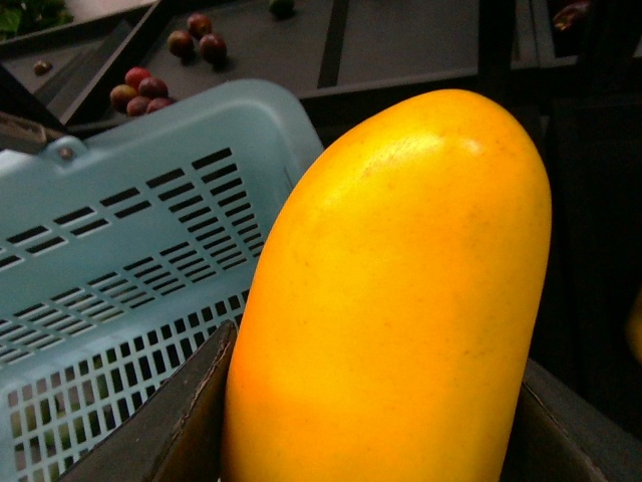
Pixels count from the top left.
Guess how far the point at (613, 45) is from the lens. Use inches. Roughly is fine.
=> It's roughly 22 in from the lens.
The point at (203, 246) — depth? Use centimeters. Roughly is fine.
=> Looks like 30 cm.
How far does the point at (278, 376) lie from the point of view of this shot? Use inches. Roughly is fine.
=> Close to 3 in.
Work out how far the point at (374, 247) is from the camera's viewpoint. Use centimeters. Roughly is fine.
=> About 6 cm from the camera.
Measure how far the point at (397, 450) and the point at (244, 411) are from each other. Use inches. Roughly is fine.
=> Somewhere around 1 in.
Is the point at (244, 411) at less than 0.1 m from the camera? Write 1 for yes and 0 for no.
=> 1
